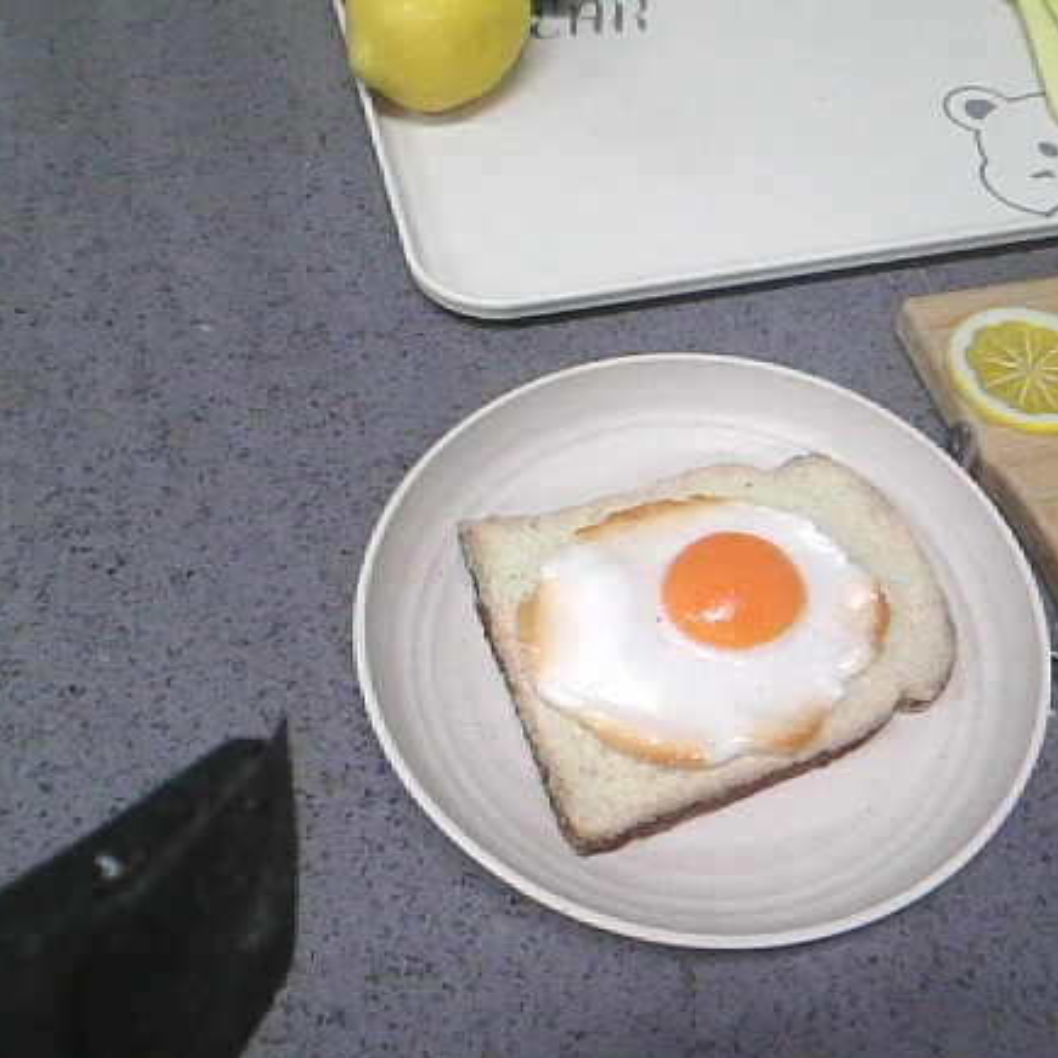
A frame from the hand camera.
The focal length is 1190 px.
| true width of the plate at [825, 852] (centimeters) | 19.5 |
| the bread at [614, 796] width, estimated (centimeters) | 13.3 |
